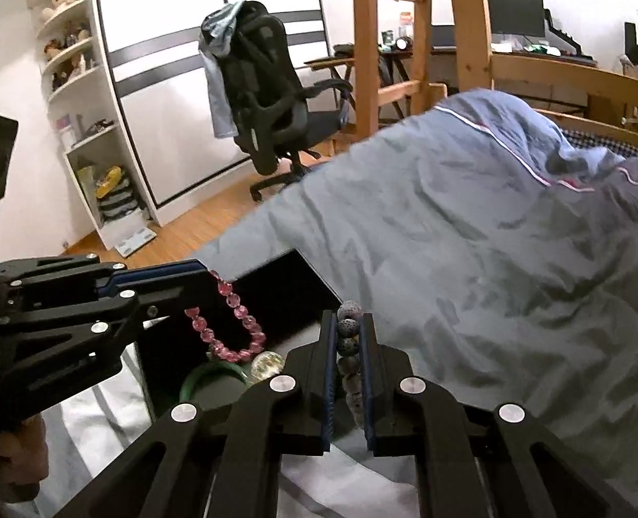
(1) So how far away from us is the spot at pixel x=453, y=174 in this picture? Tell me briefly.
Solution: 41.3cm, roughly.
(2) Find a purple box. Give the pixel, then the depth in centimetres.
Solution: This image doesn't seem to have a purple box in it.
